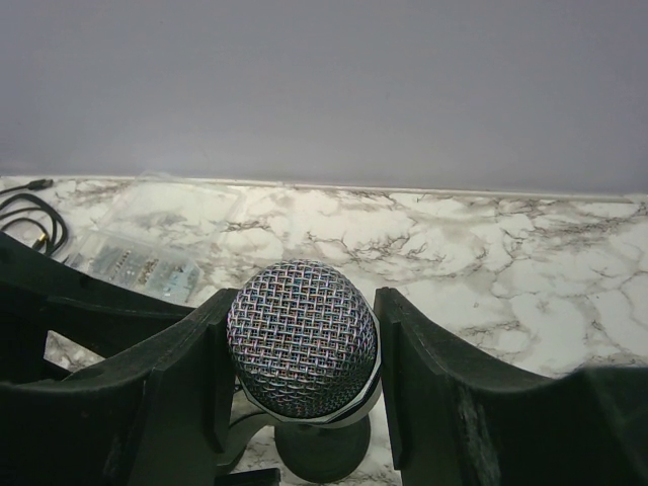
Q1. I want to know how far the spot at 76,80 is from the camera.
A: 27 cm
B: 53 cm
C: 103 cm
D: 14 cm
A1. B: 53 cm

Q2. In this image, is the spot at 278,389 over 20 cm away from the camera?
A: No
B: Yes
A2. A: No

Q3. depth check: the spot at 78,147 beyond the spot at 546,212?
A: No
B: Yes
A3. B: Yes

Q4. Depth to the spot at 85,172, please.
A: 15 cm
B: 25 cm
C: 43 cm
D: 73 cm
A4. D: 73 cm

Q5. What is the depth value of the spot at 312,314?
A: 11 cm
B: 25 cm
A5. A: 11 cm

